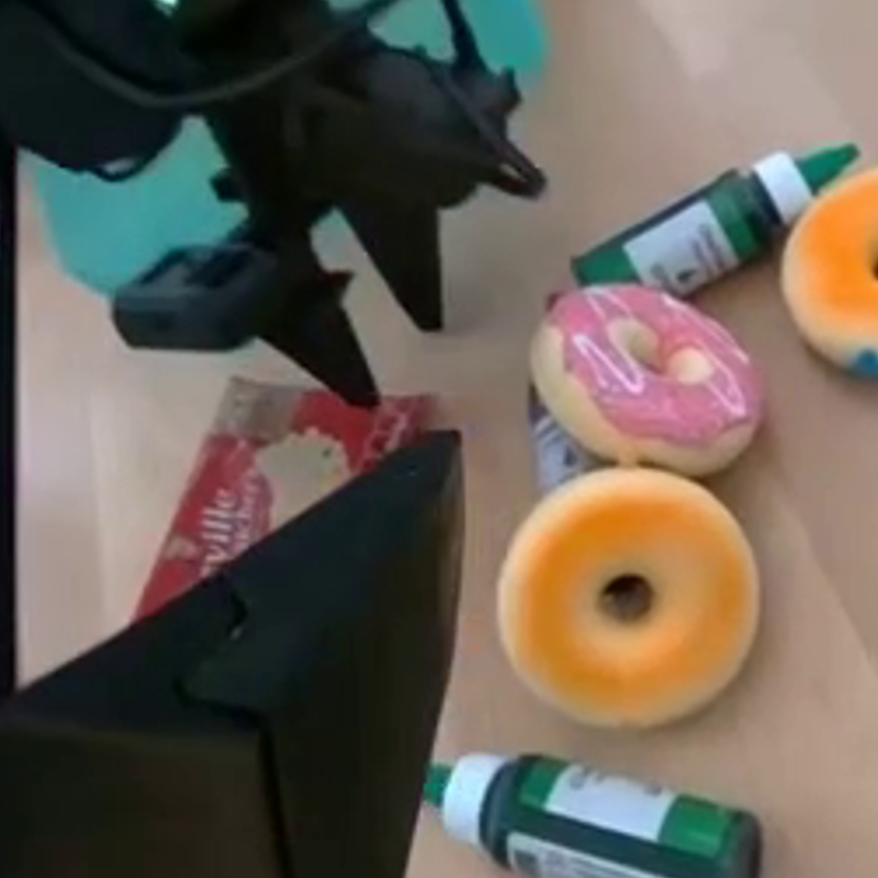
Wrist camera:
What depth would a depth sensor at the camera report for the green bottle at x=711, y=229? It's 0.437 metres away.
Kindly provide the distance between the pink-iced donut at x=641, y=369 and the green bottle at x=711, y=229. It's about 0.080 metres.
Can you estimate how wide the pink-iced donut at x=641, y=369 actually is? That'd be about 0.079 metres.
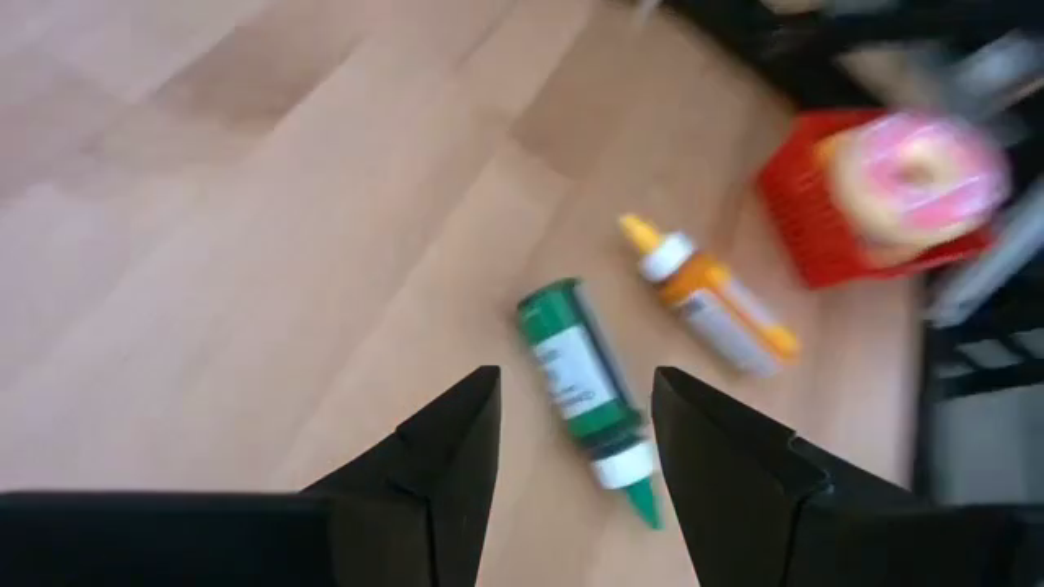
What depth would a depth sensor at the camera report for the red basket at x=821, y=238? It's 0.333 metres away.
Kindly provide the distance between the pink-iced donut at x=919, y=170 and the green bottle at x=557, y=318. It's about 0.233 metres.
Can you estimate how wide the green bottle at x=557, y=318 actually is? That'd be about 0.032 metres.
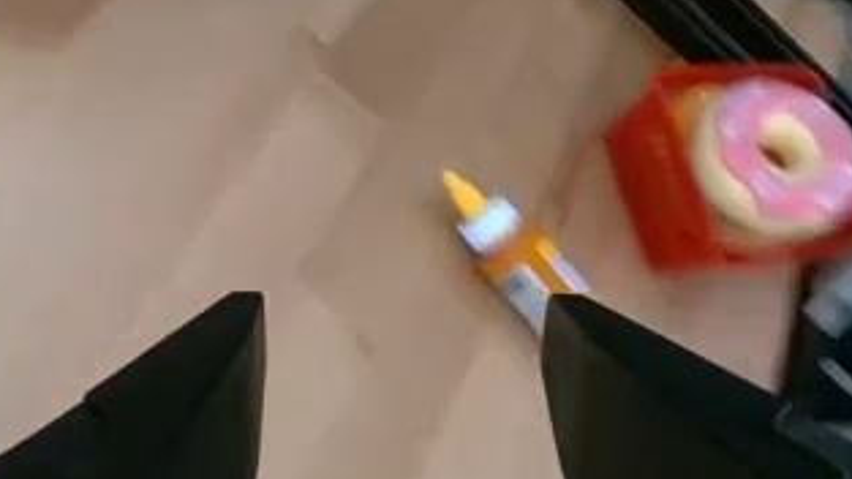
What depth would a depth sensor at the camera report for the pink-iced donut at x=777, y=153? It's 0.448 metres away.
Kindly provide the distance between the red basket at x=684, y=243 and the pink-iced donut at x=777, y=153. It's about 0.065 metres.
